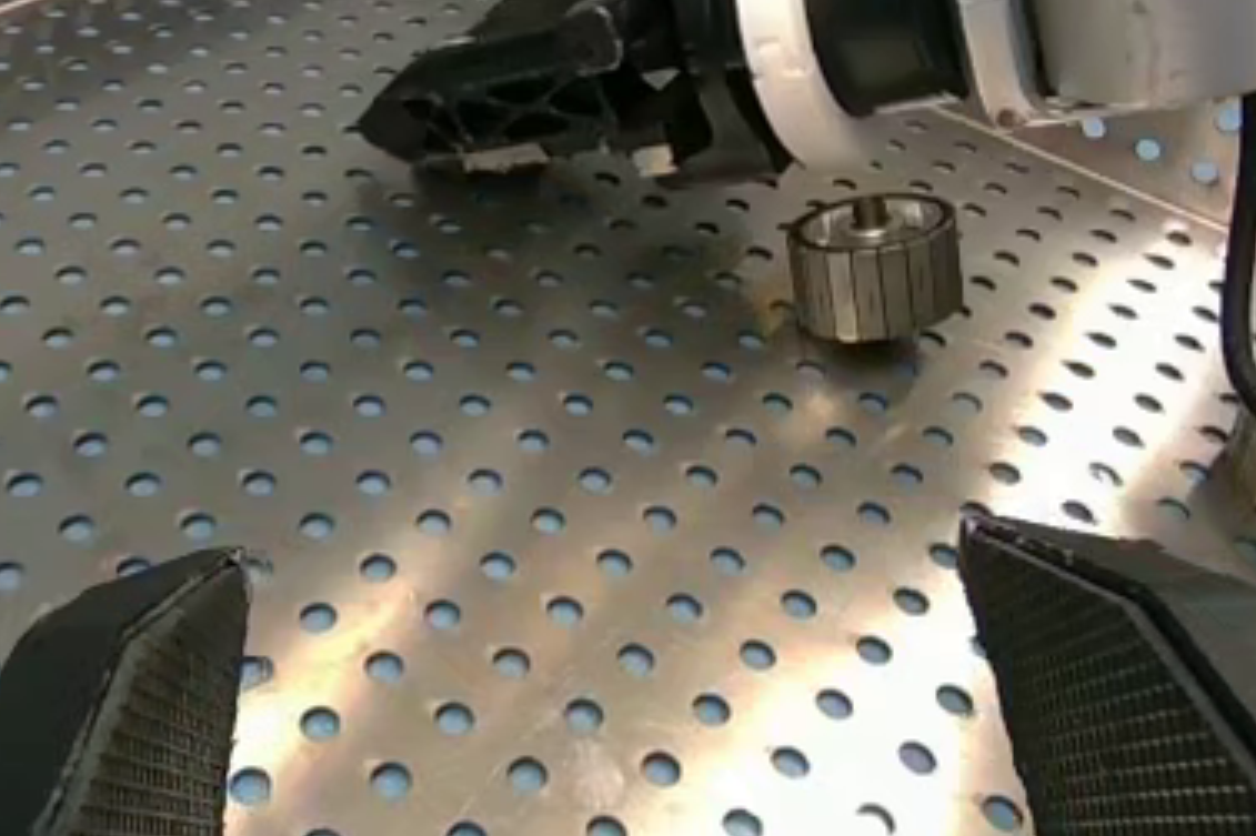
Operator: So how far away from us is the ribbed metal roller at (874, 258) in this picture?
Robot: In camera coordinates, the ribbed metal roller at (874, 258) has a depth of 26.6 cm.
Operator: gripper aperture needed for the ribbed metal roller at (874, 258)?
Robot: The ribbed metal roller at (874, 258) has a width of 3.4 cm.
